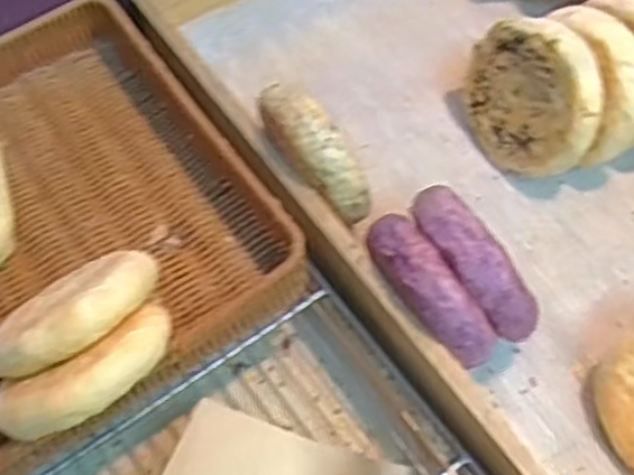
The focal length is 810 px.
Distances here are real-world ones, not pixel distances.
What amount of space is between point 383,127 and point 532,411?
0.269 m

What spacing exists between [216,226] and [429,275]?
0.170 m

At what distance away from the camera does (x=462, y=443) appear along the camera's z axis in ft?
1.648

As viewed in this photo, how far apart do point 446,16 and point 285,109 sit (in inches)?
10.47

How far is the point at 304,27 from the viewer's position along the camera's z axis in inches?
29.62

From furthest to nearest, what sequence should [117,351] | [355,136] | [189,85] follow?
1. [355,136]
2. [189,85]
3. [117,351]

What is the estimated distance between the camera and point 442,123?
2.247 ft

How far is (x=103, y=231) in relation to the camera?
58.3cm

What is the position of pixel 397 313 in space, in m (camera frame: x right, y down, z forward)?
(0.051, 0.048, 0.512)

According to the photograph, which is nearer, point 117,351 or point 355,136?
point 117,351

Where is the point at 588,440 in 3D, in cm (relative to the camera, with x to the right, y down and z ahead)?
(18.4, 13.8, 54.2)

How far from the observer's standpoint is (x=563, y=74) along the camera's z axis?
581mm

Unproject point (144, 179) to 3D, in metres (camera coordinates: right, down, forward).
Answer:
(-0.130, -0.043, 0.607)

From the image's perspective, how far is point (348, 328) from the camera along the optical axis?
1.801ft

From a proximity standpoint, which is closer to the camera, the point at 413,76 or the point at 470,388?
the point at 470,388

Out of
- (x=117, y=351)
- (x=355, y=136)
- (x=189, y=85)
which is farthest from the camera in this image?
(x=355, y=136)

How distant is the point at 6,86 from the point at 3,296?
183 millimetres

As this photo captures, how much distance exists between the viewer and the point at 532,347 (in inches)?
22.77

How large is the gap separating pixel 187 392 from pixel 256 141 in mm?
184

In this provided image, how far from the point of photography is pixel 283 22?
757 mm

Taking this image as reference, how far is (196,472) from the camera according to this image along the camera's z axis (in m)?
0.499

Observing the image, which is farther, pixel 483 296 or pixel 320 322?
pixel 320 322

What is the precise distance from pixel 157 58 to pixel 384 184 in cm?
20.2
